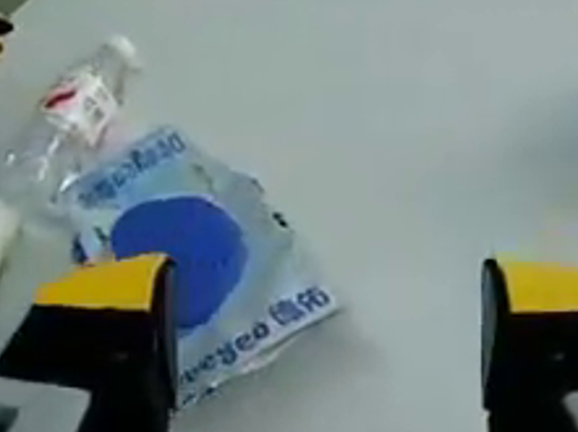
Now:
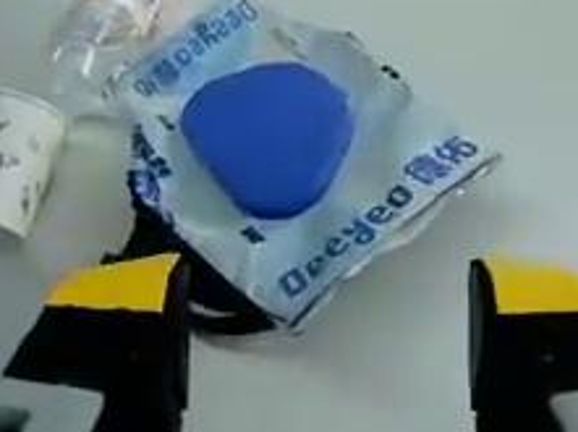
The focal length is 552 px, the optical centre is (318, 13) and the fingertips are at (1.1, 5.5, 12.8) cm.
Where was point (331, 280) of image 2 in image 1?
[198, 390]
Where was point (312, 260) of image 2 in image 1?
[190, 370]
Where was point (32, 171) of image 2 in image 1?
out of view
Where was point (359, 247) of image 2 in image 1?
[224, 366]
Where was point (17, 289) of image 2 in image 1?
out of view
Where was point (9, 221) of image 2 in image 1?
out of view
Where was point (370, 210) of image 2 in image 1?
[239, 337]
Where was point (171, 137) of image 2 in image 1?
[102, 248]
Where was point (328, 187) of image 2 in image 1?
[217, 309]
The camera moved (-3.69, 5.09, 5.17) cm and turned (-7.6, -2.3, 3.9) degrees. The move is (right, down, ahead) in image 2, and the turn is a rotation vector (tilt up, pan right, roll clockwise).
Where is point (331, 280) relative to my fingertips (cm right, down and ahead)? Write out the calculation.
Same point in image 1: (198, 390)
Lens distortion: too large to triangulate
Depth ≈ 16.6 cm
Right of the camera ≈ 0.4 cm
Down from the camera ≈ 8.8 cm
Offset = (right, down, depth) - fingertips = (0.4, 8.8, 16.6) - (1.1, 5.5, 12.8) = (-0.7, 3.3, 3.8) cm
Would the fingertips close on that exact spot? no
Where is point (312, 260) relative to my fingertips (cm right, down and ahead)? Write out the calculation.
Same point in image 1: (190, 370)
Lens distortion: too large to triangulate
Depth ≈ 17.8 cm
Right of the camera ≈ -0.2 cm
Down from the camera ≈ 8.6 cm
Offset = (right, down, depth) - fingertips = (-0.2, 8.6, 17.8) - (1.1, 5.5, 12.8) = (-1.3, 3.1, 5.0) cm
Would the fingertips close on that exact spot? no
